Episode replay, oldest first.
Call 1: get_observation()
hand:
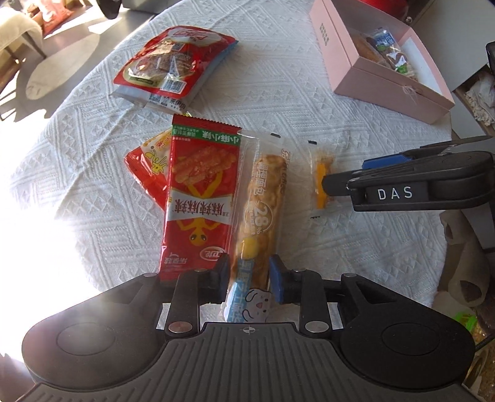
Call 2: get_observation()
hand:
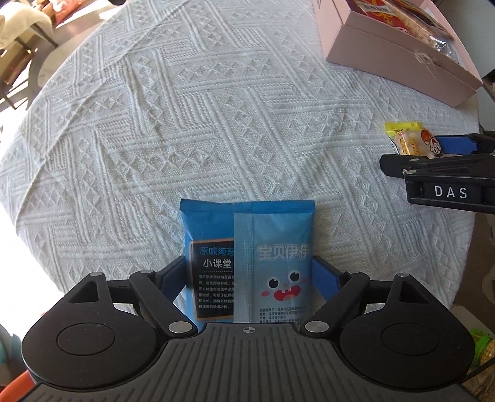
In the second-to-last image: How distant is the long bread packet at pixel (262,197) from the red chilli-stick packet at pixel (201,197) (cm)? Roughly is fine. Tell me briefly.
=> approx 5 centimetres
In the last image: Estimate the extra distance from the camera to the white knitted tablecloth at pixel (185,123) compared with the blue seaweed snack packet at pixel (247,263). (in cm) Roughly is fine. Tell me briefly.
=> Looks like 4 centimetres.
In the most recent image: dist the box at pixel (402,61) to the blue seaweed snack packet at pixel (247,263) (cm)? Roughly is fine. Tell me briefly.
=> Close to 24 centimetres.
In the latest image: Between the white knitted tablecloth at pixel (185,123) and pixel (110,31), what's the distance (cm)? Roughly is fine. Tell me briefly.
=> Around 20 centimetres, point to point.
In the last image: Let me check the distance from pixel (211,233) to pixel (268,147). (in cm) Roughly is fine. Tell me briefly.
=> Around 8 centimetres.
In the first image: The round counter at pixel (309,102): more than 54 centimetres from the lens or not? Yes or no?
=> no
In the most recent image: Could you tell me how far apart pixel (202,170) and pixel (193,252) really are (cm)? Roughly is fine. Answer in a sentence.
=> It's about 6 centimetres.
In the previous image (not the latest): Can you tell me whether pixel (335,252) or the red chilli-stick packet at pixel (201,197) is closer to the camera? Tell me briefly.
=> Closer: the red chilli-stick packet at pixel (201,197)
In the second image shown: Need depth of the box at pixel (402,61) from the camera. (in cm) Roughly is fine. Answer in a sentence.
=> I'd say 16 centimetres.
